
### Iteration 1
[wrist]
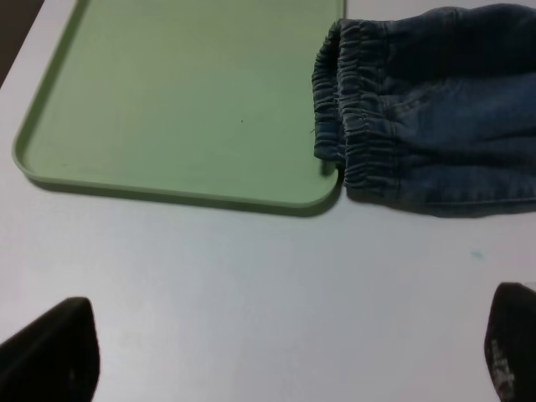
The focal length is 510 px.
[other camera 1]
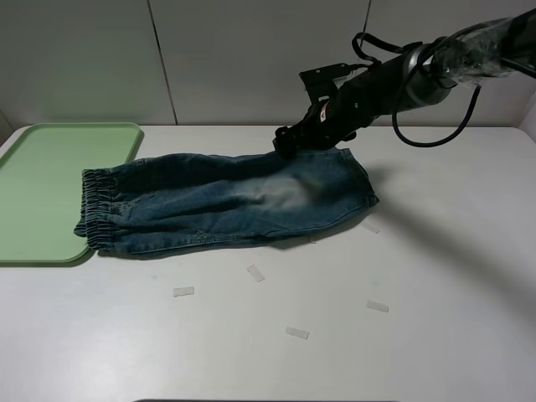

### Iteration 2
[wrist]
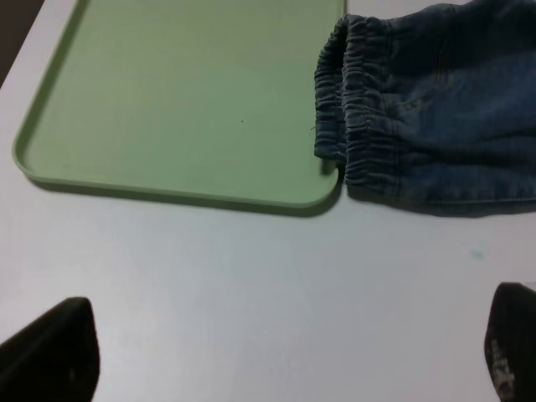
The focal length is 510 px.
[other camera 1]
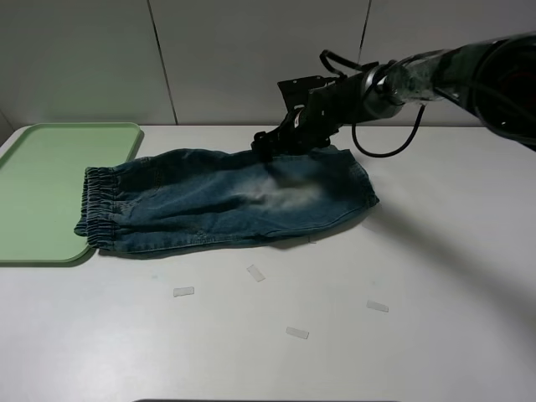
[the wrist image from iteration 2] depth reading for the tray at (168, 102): 45.1 cm
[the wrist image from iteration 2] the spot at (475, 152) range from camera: 40.9 cm
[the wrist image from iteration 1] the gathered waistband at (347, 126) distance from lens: 39.4 cm
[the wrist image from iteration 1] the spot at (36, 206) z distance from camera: 39.3 cm
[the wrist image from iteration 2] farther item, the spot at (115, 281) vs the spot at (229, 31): The spot at (229, 31)
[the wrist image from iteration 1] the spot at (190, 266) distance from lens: 37.4 cm
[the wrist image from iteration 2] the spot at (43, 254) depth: 37.2 cm
